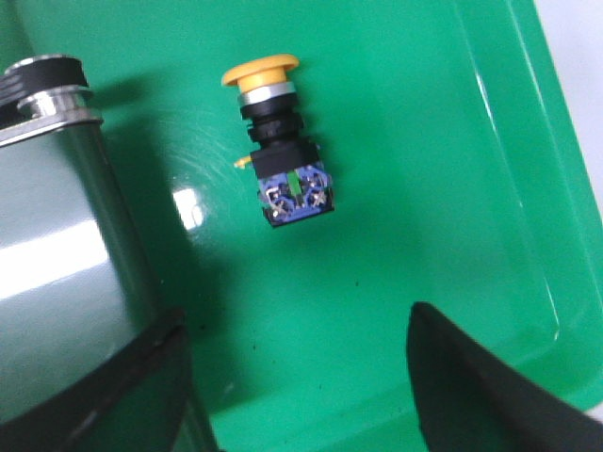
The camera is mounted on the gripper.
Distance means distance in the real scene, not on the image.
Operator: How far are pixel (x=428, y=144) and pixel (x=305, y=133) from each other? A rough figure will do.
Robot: Approx. 0.07 m
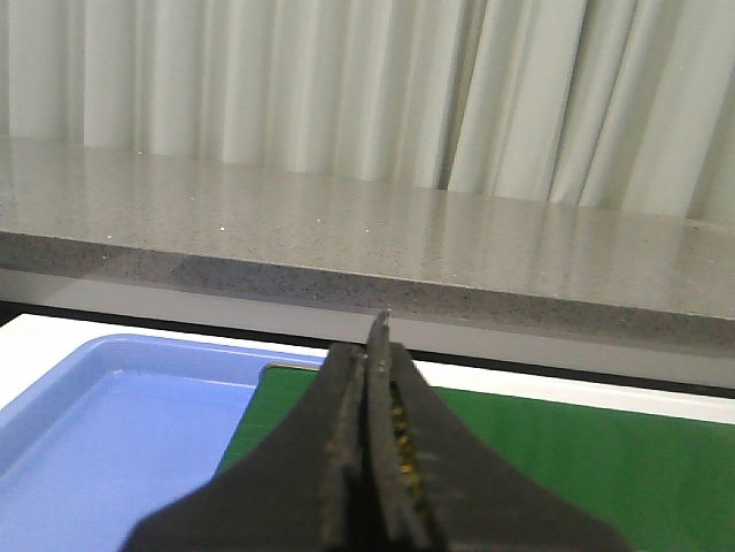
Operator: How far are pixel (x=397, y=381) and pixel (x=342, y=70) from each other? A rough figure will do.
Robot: Approx. 1.16 m
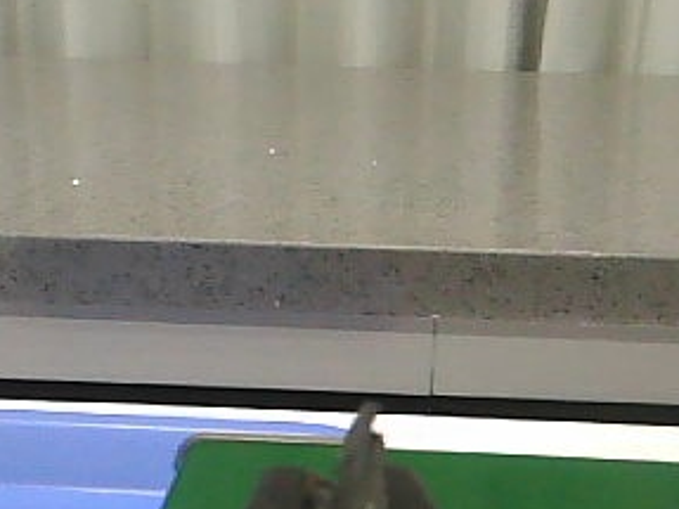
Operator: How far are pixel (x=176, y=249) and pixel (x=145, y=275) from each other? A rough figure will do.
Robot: Approx. 0.02 m
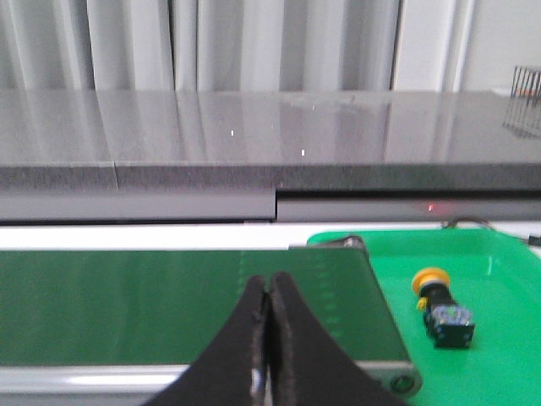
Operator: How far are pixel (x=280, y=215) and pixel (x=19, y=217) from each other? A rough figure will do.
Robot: Approx. 0.37 m
